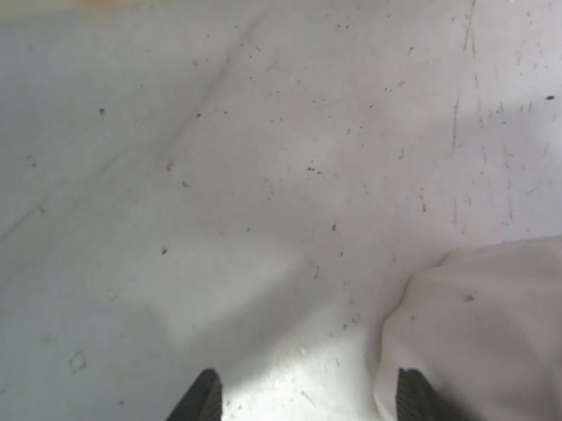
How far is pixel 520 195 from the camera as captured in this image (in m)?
0.153

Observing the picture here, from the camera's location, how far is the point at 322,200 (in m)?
0.126

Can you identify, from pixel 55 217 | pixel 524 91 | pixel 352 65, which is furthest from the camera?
pixel 524 91

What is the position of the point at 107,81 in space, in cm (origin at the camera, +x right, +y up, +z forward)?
(-4.6, 3.3, 10.4)

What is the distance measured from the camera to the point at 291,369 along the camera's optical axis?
127 mm

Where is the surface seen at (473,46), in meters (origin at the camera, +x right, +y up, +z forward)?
(0.078, 0.062, 0.140)

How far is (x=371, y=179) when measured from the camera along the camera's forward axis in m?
0.131

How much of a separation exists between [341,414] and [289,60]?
0.114m

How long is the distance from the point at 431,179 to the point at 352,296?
0.170 feet

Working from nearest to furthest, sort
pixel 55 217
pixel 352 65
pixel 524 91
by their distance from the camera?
1. pixel 55 217
2. pixel 352 65
3. pixel 524 91

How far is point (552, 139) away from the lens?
15.8 cm

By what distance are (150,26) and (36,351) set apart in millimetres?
86

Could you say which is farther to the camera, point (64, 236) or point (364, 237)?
point (364, 237)

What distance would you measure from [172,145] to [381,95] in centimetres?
7.3

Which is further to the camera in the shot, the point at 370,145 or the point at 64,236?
the point at 370,145

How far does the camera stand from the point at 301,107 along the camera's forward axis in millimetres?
121

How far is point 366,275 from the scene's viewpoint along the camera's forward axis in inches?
5.23

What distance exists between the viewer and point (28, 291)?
10.3 centimetres

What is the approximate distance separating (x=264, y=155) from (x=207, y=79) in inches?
1.06

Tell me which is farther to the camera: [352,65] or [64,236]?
[352,65]

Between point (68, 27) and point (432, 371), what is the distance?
128 millimetres

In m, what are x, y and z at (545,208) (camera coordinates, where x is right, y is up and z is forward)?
(0.120, 0.001, 0.159)

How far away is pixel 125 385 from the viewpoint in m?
0.112
